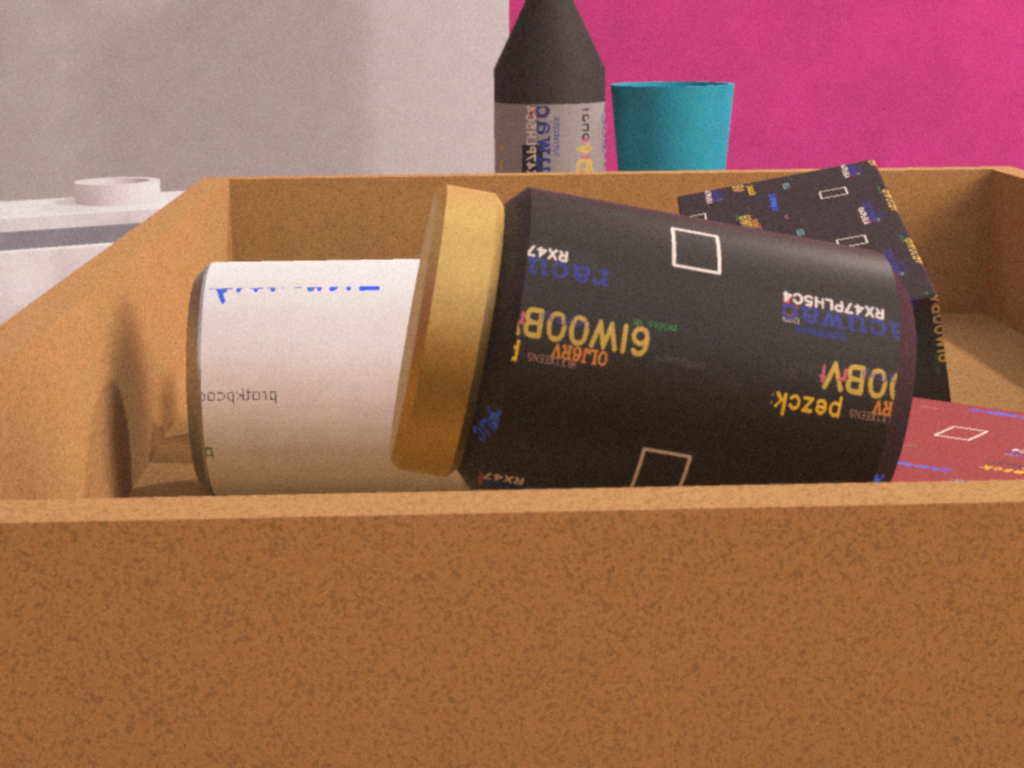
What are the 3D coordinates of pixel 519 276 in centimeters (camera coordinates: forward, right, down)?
(36.5, 0.2, -2.2)

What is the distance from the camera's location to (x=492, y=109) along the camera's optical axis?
390.6 cm

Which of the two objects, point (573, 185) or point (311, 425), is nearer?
point (311, 425)

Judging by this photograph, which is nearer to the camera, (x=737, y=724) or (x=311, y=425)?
(x=737, y=724)

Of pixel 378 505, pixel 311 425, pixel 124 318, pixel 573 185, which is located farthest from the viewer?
pixel 573 185

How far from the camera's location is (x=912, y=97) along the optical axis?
1.219m

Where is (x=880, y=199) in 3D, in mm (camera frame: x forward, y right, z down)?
(673, 141, -70)

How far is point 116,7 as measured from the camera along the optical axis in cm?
409.9

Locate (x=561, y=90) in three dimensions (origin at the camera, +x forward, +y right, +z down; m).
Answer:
(0.919, 0.026, -0.153)

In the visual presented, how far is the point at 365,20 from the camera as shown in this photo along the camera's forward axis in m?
3.943

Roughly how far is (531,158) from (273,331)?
0.422 meters

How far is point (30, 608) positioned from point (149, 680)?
0.073 ft

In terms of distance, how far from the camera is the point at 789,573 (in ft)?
0.944

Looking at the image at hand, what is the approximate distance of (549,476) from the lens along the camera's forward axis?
37.6 centimetres

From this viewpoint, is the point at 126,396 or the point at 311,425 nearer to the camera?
the point at 311,425

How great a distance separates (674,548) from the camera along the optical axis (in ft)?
0.939

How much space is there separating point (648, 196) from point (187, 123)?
3390mm

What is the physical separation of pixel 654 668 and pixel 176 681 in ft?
0.257

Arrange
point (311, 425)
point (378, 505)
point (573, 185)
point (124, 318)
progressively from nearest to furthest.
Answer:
point (378, 505) → point (311, 425) → point (124, 318) → point (573, 185)

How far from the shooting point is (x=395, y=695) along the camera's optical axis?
289 mm

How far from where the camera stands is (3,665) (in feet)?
0.936

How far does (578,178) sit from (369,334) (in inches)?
13.85

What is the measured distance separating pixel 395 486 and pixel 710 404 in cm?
19.9
